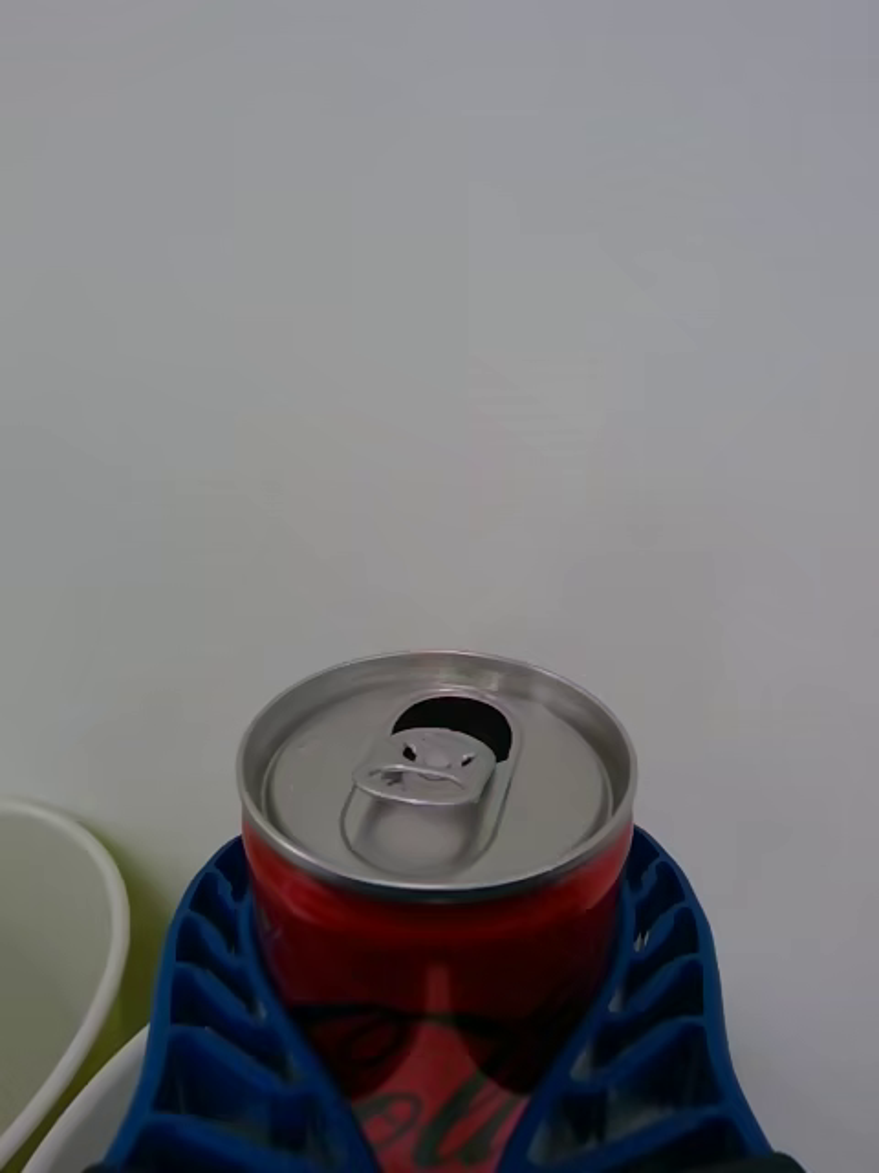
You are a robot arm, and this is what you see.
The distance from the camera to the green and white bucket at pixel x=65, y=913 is 0.296 meters.
